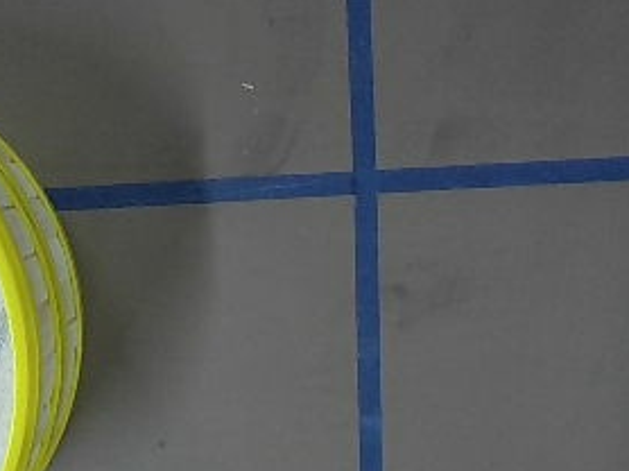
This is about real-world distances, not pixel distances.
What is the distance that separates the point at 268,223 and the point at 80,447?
128 mm

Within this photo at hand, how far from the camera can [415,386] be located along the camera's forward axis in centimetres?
45.7

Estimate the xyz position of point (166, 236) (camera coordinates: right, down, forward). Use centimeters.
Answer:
(-6.3, 0.0, 44.2)

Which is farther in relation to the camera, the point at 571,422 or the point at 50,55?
the point at 571,422

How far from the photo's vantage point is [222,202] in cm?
44.3

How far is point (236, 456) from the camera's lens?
1.482ft

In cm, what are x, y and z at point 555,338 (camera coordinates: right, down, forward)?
(10.3, 4.5, 46.2)

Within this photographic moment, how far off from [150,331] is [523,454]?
0.172 metres

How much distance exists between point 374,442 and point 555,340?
8.9 centimetres

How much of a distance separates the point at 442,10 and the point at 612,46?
72 mm

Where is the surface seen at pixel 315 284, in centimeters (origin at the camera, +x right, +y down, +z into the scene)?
(0.0, 2.1, 45.0)

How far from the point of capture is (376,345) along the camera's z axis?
0.454 m

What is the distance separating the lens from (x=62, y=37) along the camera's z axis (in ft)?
1.417

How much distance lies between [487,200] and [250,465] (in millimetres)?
153

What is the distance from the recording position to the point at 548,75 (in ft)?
1.489

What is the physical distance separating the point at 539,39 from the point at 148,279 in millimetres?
190

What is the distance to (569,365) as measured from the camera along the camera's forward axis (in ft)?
1.521

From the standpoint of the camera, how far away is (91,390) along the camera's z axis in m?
0.443

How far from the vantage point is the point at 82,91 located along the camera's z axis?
434mm

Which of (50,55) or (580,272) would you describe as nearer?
(50,55)
